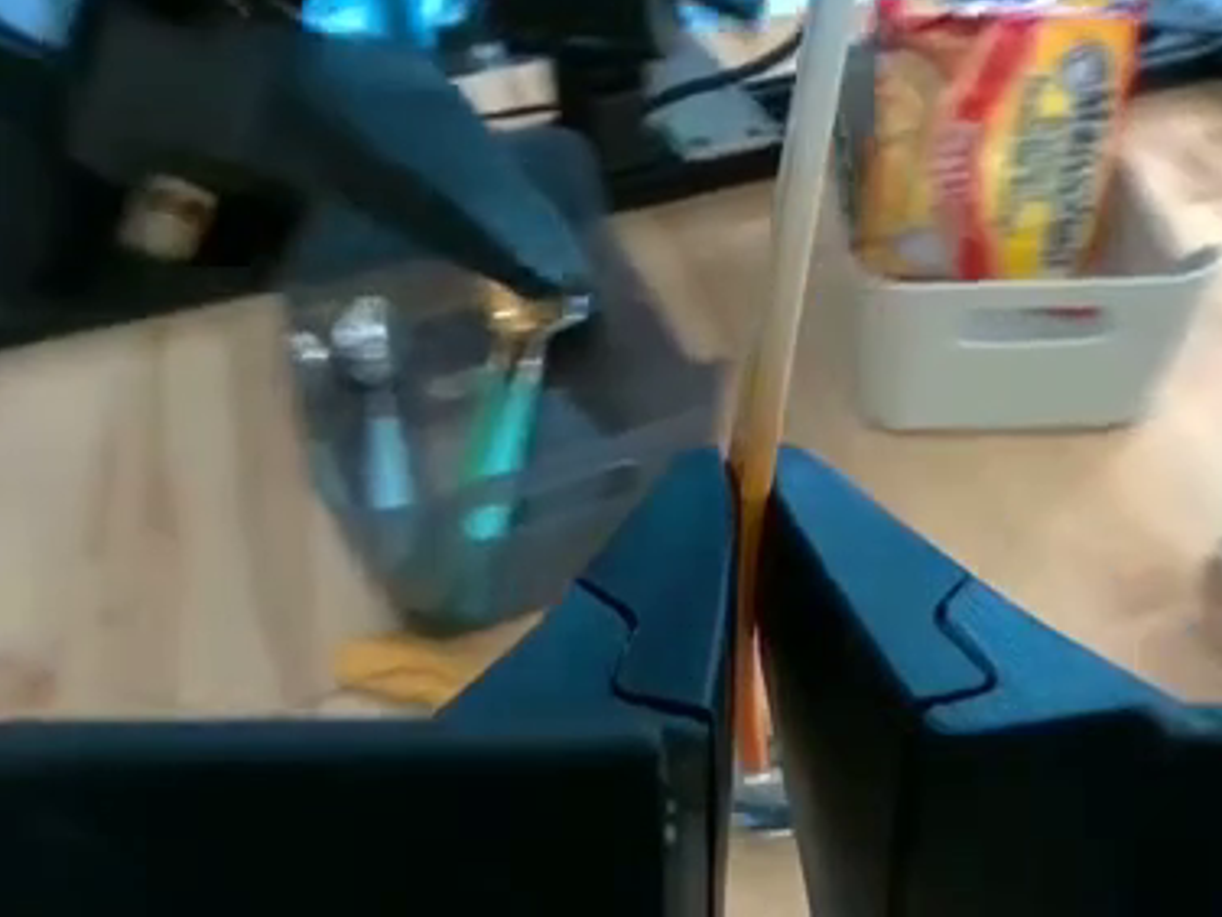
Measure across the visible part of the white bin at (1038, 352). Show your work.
Real size: about 13.8 cm
Opposite edges: (858, 393), (1220, 255)
Size in the image = sqrt((1220 - 858)^2 + (393 - 255)^2) = 387 px
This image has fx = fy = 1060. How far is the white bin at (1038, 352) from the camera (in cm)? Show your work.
Distance = focal length * real size / size in the image = 1060 * 13.8 / 387 = 37.8 cm
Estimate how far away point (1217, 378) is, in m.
0.437
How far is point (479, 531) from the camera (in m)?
0.332
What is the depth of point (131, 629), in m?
0.383
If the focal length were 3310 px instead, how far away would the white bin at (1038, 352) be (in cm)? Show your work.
Distance = focal length * real size / size in the image = 3310 * 13.8 / 387 = 118.0 cm
